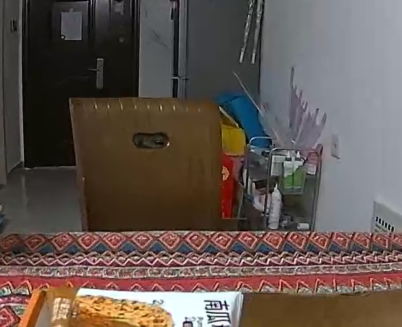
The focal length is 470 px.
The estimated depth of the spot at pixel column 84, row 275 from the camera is 0.5 m.
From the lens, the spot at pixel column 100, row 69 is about 4.6 m away.
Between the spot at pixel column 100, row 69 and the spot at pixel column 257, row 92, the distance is 2.1 m.
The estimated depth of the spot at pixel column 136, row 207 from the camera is 1.1 m.
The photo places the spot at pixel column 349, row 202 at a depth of 1.8 m.
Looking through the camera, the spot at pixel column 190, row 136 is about 1.2 m away.
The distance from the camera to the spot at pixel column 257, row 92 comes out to 3.1 m.
